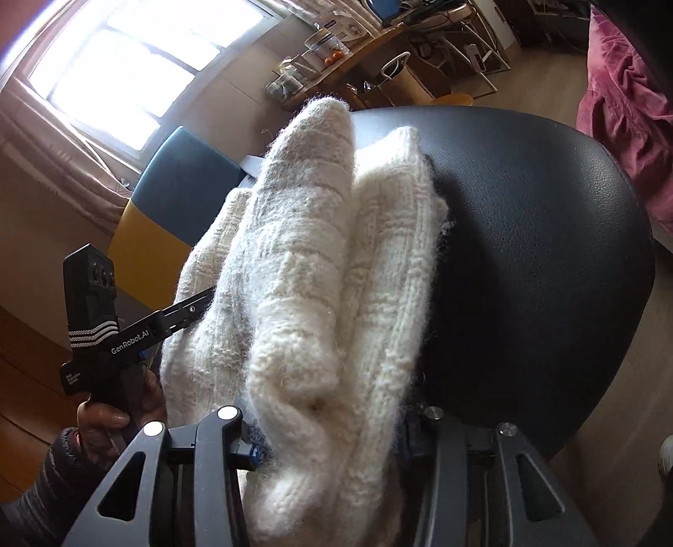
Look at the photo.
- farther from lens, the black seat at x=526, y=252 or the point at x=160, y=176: The point at x=160, y=176.
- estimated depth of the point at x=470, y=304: 12.2 centimetres.
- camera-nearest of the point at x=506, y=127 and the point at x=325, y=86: The point at x=506, y=127.
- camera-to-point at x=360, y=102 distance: 73.3 centimetres.
